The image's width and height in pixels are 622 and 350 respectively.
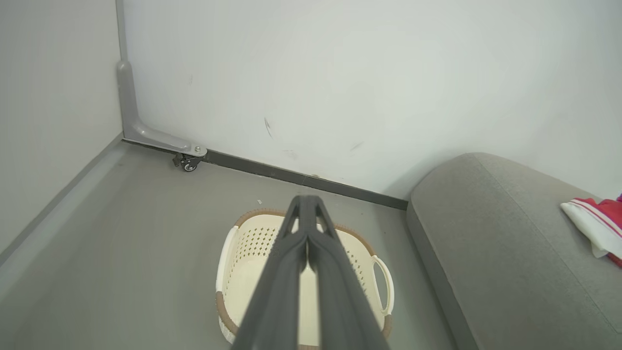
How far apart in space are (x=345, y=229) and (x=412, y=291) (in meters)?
0.319

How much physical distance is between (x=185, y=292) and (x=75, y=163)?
12.71 inches

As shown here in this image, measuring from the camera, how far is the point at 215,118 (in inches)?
24.64

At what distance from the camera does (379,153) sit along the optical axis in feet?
2.347

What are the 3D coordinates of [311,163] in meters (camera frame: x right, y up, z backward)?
(0.001, 0.022, -0.740)

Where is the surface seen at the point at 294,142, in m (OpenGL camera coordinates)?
(-0.047, 0.082, -0.685)

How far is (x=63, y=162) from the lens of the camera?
40.5 cm

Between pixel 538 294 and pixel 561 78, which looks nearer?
pixel 538 294

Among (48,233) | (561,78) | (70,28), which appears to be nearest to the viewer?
(70,28)

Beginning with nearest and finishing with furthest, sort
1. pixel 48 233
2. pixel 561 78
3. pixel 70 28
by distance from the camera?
pixel 70 28 < pixel 48 233 < pixel 561 78

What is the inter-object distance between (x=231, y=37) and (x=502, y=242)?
0.702 meters

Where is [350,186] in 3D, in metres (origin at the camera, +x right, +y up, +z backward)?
(0.134, -0.053, -0.809)

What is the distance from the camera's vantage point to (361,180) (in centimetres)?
79.2

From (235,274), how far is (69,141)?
1.295 ft

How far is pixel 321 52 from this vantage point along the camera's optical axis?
525 millimetres

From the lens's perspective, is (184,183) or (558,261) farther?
(184,183)

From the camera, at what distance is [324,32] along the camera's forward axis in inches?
19.65

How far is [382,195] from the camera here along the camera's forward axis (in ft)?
2.758

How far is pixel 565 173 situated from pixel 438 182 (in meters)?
0.529

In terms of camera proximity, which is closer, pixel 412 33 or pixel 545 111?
pixel 412 33

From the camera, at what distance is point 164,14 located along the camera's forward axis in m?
0.466

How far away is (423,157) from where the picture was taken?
2.384 feet

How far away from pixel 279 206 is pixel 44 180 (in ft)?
1.566
